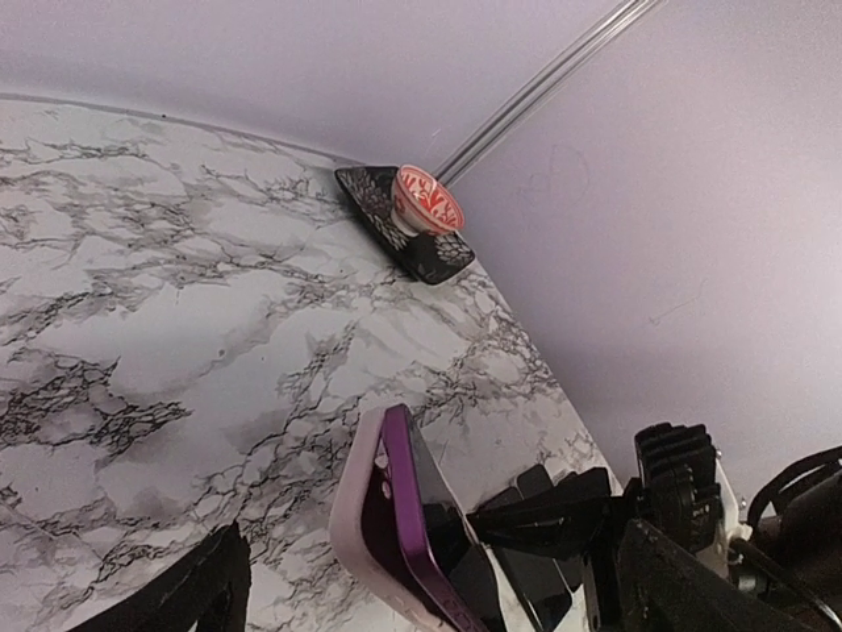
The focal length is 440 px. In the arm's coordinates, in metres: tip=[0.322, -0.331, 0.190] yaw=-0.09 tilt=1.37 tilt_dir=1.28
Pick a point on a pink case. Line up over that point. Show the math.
Pink case: pixel (351, 552)
Going straight down, the gripper lands at: (200, 615)
Gap right in the picture ≈ 0.001 m
Gap up in the picture ≈ 0.010 m
Picture right, in the arm's axes = (cos(yaw), sin(yaw)) = (cos(-0.09), sin(-0.09)) = (0.996, -0.090)
Picture up, in the arm's axes = (-sin(yaw), cos(yaw)) = (0.090, 0.996)
Move = gap right × picture right + gap up × picture up = 0.001 × (0.996, -0.090) + 0.010 × (0.090, 0.996) = (0.002, 0.010) m
Target = tip + move = (0.322, -0.331) + (0.002, 0.010) = (0.324, -0.321) m
Length of the move = √(0.002² + 0.010²) = 0.010 m
Lined up already (within 0.02 m)? 0.010 < 0.02, so yes
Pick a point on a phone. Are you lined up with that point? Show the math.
Phone: pixel (361, 527)
Going straight down, the gripper lands at: (200, 615)
Gap right in the picture ≈ -0.001 m
Gap up in the picture ≈ 0.017 m
Picture right, in the arm's axes = (cos(yaw), sin(yaw)) = (cos(-0.09), sin(-0.09)) = (0.996, -0.090)
Picture up, in the arm's axes = (-sin(yaw), cos(yaw)) = (0.090, 0.996)
Move = gap right × picture right + gap up × picture up = -0.001 × (0.996, -0.090) + 0.017 × (0.090, 0.996) = (0.001, 0.017) m
Target = tip + move = (0.322, -0.331) + (0.001, 0.017) = (0.323, -0.314) m
Length of the move = √(0.001² + 0.017²) = 0.017 m
Lined up (within 0.02 m)? 0.017 < 0.02, so yes
